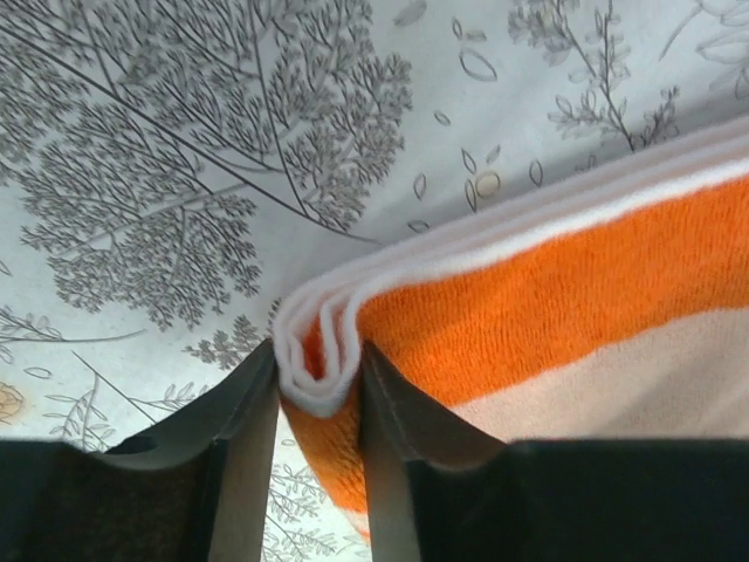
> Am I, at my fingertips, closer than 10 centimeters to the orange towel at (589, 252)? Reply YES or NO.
YES.
